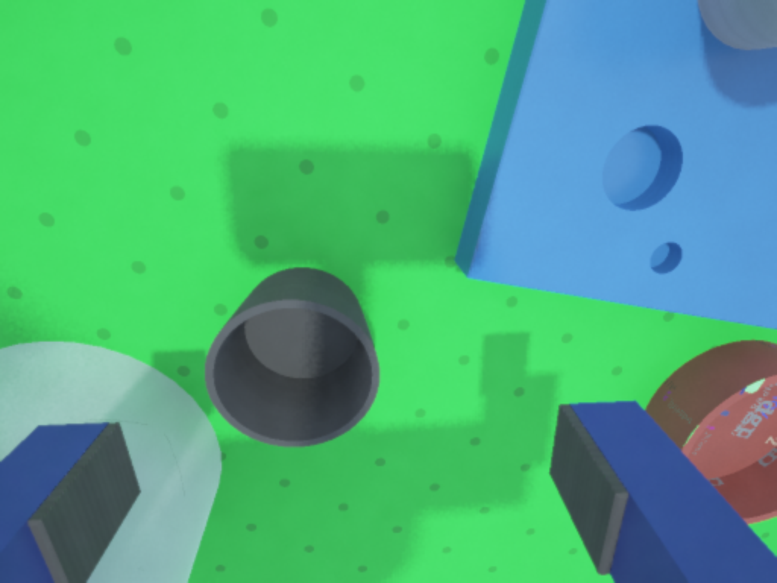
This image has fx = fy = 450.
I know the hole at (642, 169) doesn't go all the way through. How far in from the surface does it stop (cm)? 0.9 cm
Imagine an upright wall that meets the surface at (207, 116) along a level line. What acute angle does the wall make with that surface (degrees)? 90 degrees
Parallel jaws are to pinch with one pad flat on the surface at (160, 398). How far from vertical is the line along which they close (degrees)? 90 degrees
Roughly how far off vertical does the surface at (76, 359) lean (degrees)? 0 degrees
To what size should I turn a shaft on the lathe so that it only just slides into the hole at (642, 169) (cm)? 2.1 cm
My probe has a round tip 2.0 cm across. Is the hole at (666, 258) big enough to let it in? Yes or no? No
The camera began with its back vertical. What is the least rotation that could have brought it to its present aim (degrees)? 67 degrees
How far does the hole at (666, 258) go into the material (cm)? 0.6 cm
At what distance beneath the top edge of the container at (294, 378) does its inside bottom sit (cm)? 2.6 cm
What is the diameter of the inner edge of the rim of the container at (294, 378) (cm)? 3.8 cm
